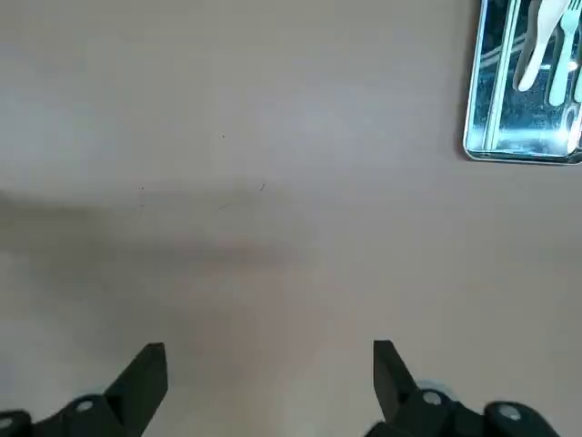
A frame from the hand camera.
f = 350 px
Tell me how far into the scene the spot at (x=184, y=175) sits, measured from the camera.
From the lens, the spot at (x=184, y=175) is about 55.9 cm away.
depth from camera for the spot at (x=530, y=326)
The estimated depth of the spot at (x=530, y=326) from the camera is 61.2 cm.
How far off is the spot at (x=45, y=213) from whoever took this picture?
The range from the camera to the spot at (x=45, y=213) is 56.6 cm.
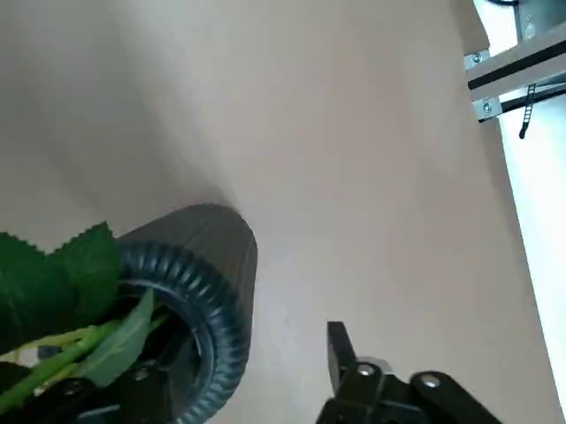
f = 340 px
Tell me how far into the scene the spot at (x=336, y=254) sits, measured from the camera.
From the lens, the spot at (x=336, y=254) is about 37.2 cm away.
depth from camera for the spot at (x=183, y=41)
The estimated depth of the spot at (x=183, y=41) from the camera is 32.5 cm.
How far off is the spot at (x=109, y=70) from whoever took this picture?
The range from the camera to the spot at (x=109, y=70) is 31.2 cm.
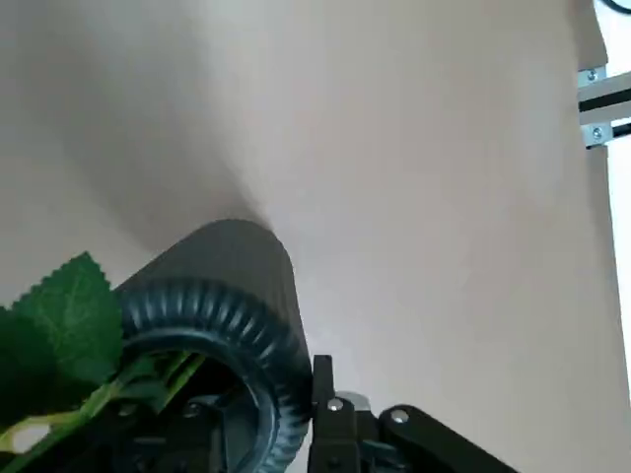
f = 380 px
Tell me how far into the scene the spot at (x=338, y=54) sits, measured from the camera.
From the lens, the spot at (x=338, y=54) is about 33.0 cm away.
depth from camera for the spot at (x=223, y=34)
The estimated depth of the spot at (x=223, y=34) from the camera is 30.8 cm.
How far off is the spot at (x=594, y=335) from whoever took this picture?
The range from the camera to the spot at (x=594, y=335) is 42.7 cm.
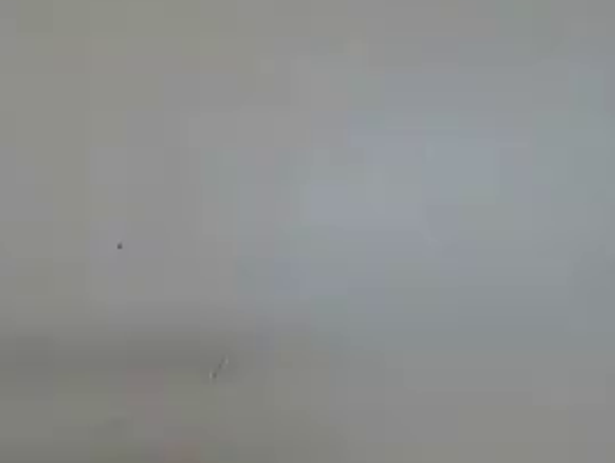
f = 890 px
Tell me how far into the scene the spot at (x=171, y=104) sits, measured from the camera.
From the lens, the spot at (x=171, y=104) is about 56.2 cm away.
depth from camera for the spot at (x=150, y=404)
The estimated depth of the spot at (x=150, y=404) from the camera is 55.5 cm.
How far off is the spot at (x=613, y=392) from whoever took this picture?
The range from the camera to the spot at (x=613, y=392) is 56.2 cm.
